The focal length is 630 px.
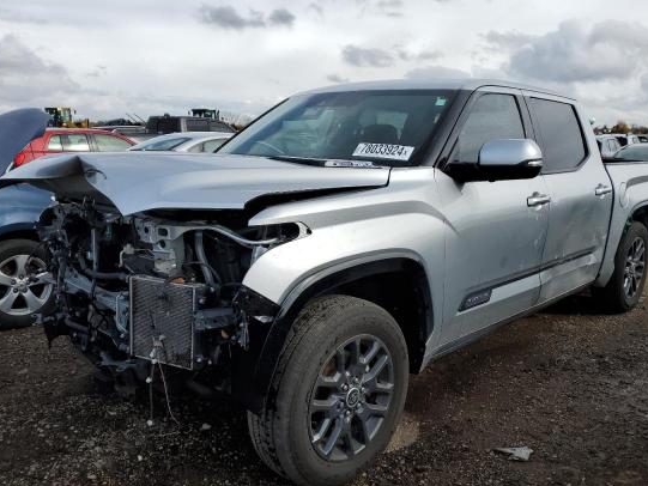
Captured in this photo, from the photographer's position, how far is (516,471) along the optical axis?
2.92 metres

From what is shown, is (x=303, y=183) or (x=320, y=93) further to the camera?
(x=320, y=93)

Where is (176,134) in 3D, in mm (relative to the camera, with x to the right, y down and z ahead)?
(-2397, -1764, 10285)

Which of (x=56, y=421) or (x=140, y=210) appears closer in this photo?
(x=140, y=210)

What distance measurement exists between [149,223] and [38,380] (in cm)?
204

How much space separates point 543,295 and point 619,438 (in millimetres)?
1017

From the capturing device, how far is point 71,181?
2.77 metres

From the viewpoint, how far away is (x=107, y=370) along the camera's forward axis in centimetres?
278

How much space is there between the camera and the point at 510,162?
2.97 meters

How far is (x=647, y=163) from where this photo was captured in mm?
5296

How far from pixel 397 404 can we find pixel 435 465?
359mm

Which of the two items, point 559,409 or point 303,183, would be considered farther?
point 559,409

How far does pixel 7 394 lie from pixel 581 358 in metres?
3.75

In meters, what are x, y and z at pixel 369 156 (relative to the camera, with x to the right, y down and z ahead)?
(0.24, -0.45, 3.23)

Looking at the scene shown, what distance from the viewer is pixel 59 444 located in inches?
122

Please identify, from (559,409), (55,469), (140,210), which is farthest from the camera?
(559,409)

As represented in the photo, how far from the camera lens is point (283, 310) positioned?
2.32 m

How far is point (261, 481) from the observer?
278 centimetres

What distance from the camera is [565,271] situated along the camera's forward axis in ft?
13.6

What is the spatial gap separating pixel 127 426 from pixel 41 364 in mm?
1217

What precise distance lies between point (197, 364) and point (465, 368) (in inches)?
91.5

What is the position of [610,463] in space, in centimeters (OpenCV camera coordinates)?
(139, 107, 297)

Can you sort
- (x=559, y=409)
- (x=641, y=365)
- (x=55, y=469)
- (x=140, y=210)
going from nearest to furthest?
(x=140, y=210), (x=55, y=469), (x=559, y=409), (x=641, y=365)
